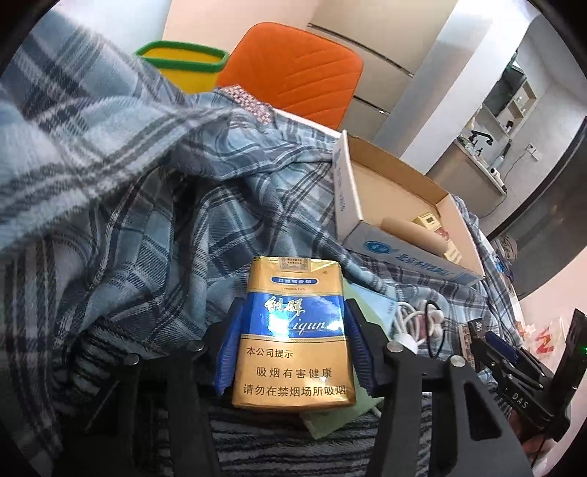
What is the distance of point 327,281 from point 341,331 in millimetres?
32

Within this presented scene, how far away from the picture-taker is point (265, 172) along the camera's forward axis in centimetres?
20.2

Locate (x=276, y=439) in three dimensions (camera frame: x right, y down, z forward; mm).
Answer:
(-8, 94, 79)

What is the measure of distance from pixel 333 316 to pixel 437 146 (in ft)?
4.523

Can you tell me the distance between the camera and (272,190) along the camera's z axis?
7.35 inches

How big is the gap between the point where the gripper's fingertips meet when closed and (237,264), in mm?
55

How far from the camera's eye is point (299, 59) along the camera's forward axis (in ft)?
1.442

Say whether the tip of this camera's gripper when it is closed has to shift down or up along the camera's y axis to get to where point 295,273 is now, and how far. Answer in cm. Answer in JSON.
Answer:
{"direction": "up", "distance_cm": 1.9}

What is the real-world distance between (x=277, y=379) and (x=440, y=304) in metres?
0.220

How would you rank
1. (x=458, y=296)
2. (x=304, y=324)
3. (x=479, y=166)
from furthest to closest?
(x=479, y=166) > (x=458, y=296) > (x=304, y=324)

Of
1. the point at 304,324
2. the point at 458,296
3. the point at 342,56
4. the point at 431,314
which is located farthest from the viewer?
the point at 342,56

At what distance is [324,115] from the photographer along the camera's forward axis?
0.508m

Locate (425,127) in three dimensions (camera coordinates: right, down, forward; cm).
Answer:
(72.4, -64.3, 95.1)

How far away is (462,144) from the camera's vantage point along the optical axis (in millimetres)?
984

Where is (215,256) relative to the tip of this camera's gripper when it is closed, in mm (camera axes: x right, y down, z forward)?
(-56, -26, 29)

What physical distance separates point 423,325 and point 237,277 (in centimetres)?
15.8

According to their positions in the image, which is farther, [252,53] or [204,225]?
[252,53]

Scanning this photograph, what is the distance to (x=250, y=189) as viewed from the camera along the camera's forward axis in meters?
0.187

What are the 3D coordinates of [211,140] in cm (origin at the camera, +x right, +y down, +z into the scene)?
(-6.0, -7.7, 14.5)

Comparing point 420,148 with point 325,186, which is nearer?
point 325,186

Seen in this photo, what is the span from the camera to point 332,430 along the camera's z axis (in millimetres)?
81

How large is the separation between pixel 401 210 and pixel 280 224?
21.0cm

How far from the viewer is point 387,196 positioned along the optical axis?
0.301 metres

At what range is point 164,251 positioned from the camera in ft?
0.388

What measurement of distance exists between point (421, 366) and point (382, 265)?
6.15 inches

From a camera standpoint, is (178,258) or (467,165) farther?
(467,165)

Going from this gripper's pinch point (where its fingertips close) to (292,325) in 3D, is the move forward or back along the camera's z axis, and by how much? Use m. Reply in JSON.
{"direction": "back", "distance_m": 0.029}
